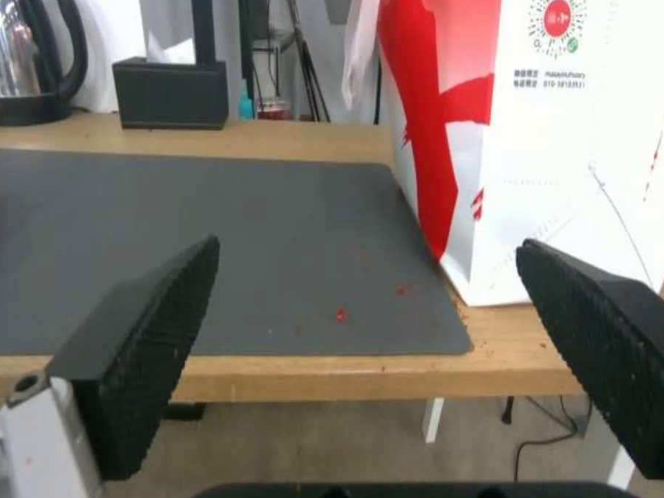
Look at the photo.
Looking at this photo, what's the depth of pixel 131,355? 7.9 centimeters
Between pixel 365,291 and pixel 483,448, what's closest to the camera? Pixel 365,291
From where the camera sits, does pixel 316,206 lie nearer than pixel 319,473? Yes
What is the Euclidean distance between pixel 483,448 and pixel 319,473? 59.0 centimeters
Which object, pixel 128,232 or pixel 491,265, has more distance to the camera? Pixel 128,232
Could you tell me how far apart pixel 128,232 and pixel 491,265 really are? 40.0 centimeters
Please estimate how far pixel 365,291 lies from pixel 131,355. 26.8 centimeters
